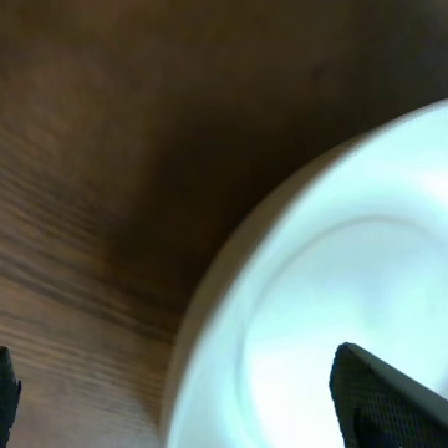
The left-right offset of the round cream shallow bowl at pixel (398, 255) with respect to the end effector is 92 mm to the right.
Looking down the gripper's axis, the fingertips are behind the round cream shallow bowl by 74 mm.
